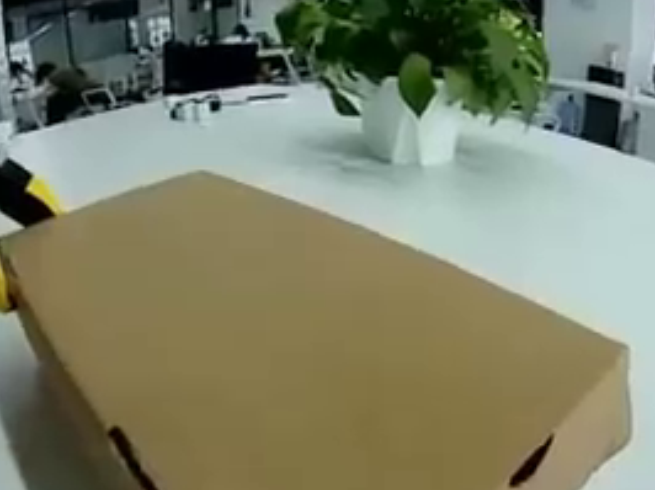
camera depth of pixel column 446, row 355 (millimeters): 151
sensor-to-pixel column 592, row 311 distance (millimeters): 364
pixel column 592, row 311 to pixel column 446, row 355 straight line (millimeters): 272
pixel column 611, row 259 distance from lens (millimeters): 456
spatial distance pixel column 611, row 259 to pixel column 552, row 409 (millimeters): 396
